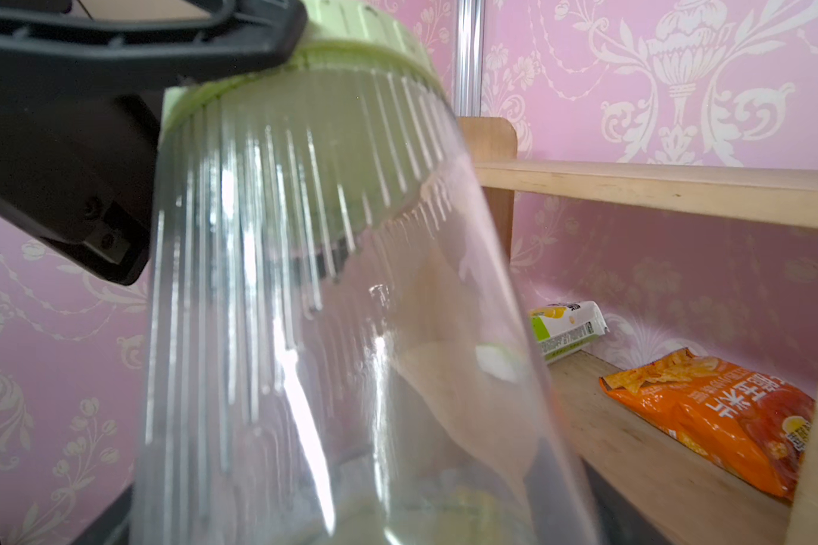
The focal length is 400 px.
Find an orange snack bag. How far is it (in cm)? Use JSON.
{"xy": [739, 415], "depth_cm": 30.5}
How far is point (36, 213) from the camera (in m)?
0.108
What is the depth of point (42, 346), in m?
0.501
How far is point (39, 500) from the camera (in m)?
0.527
